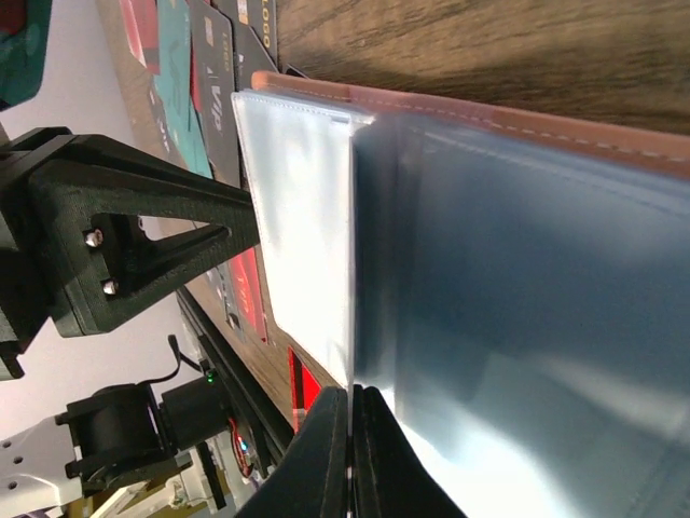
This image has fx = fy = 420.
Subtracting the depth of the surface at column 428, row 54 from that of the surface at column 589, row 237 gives -0.025 m.
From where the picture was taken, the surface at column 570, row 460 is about 0.079 m away.
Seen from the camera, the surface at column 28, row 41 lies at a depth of 0.142 m.
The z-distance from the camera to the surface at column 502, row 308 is 0.081 m.
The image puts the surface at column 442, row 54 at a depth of 0.083 m.
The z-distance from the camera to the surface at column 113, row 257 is 0.162 m.
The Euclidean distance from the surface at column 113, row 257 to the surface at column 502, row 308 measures 0.145 m.
